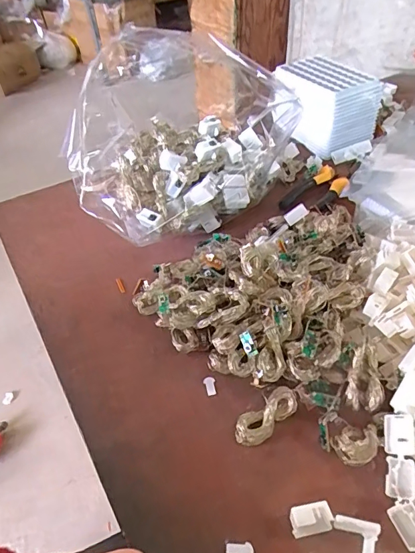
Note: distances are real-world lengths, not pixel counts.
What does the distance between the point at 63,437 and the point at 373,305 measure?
0.984 meters

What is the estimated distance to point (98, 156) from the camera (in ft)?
1.541

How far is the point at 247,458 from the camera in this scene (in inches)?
12.83

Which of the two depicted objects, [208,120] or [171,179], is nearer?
[171,179]

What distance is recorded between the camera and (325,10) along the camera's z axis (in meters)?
1.076

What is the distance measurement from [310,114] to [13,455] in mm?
1036

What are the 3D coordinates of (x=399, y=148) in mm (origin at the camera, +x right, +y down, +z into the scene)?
(280, -187, 631)

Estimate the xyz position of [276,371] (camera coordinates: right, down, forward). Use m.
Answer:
(0.058, 0.080, 0.362)

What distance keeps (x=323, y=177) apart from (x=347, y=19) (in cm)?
72.1

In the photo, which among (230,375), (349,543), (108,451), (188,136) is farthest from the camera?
(188,136)

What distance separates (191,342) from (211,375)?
0.037m

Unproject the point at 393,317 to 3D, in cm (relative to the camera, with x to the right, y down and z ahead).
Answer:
(15.3, 3.3, 35.4)

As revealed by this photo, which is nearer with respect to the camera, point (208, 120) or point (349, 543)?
point (349, 543)

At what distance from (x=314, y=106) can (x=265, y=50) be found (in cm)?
66.0

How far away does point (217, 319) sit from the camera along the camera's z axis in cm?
38.7

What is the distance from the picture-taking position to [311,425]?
1.113 ft

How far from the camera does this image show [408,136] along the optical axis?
65.1cm

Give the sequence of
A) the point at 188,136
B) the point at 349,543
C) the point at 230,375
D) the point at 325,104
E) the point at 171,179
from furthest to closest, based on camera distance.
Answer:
the point at 325,104, the point at 188,136, the point at 171,179, the point at 230,375, the point at 349,543

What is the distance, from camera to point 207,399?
0.362m

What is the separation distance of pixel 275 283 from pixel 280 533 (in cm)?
20.4

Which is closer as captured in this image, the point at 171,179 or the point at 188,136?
the point at 171,179

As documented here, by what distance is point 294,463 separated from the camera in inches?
12.61

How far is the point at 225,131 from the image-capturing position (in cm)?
55.1
